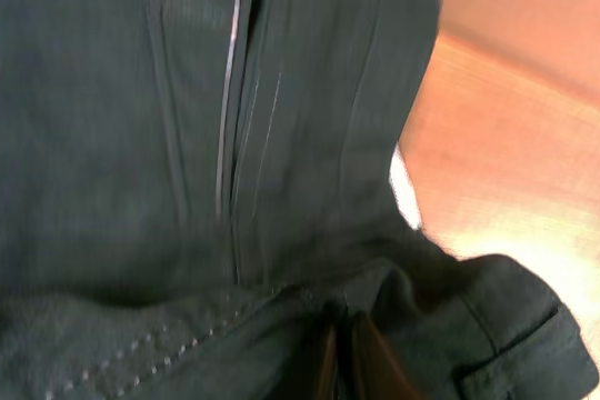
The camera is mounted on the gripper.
Align with the dark fabric at pixel [180, 251]: left or right?
left
The dark fabric at pixel [180, 251]: still ahead of the fingertips after they advance 5 cm in the direction they face? Answer yes or no.
yes
